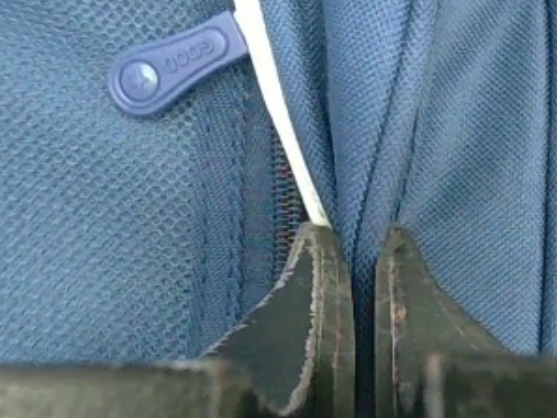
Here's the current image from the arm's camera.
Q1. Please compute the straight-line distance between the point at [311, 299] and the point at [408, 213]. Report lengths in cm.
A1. Roughly 3.9 cm.

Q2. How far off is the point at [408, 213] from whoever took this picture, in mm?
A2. About 134 mm from the camera.

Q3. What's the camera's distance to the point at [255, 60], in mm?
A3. Maybe 146 mm.

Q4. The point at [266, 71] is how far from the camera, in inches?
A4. 5.7 in from the camera.

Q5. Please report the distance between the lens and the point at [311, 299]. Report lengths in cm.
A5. Looks like 10.3 cm.

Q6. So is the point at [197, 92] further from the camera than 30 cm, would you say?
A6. No

